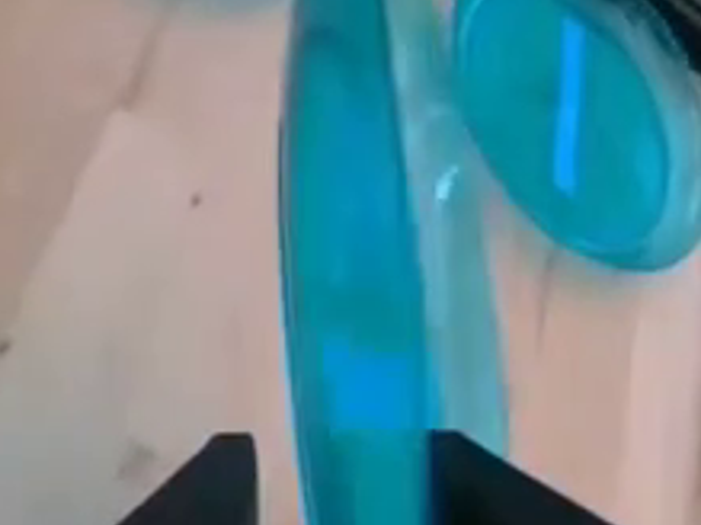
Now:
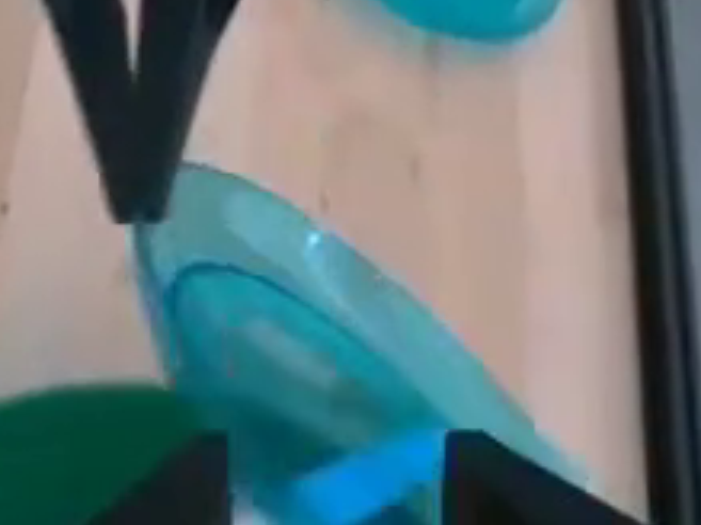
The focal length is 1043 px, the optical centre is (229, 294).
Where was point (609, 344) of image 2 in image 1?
out of view
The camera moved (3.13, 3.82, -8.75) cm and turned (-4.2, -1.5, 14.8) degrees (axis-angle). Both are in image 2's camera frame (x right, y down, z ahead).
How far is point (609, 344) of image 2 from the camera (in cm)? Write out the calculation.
Same point in image 1: out of view, so can't triangulate
Depth by eye ≈ 48.0 cm
